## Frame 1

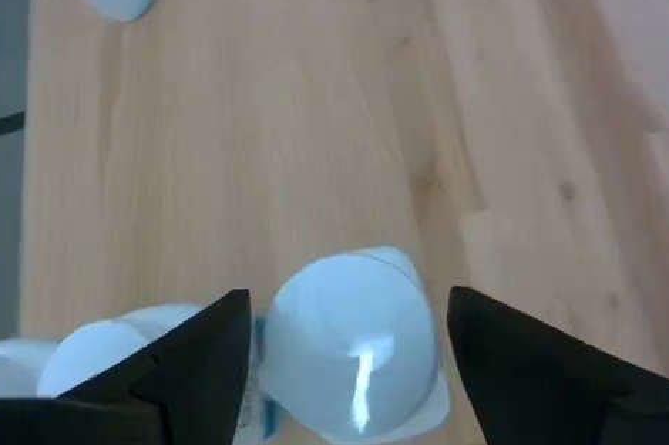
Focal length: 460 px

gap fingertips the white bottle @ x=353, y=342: 1.3 centimetres
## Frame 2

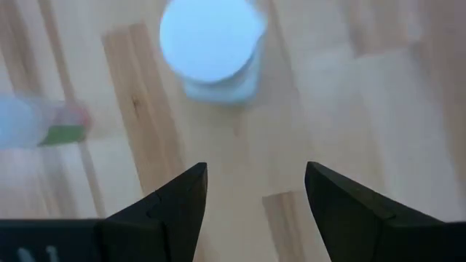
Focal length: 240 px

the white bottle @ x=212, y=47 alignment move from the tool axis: left by 2.0 centimetres; up by 5.4 centimetres
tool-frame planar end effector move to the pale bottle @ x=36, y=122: left by 13.4 centimetres; up by 1.1 centimetres
